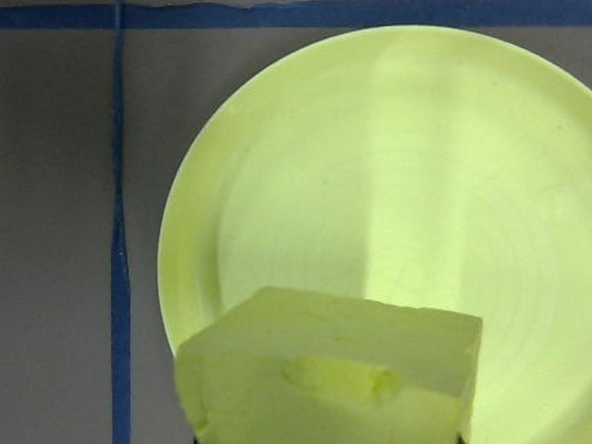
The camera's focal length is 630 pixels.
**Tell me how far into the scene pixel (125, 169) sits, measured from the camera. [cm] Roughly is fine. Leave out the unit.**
27

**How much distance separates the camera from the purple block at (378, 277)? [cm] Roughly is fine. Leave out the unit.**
Not visible

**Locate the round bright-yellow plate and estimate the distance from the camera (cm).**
(454, 170), 23 centimetres

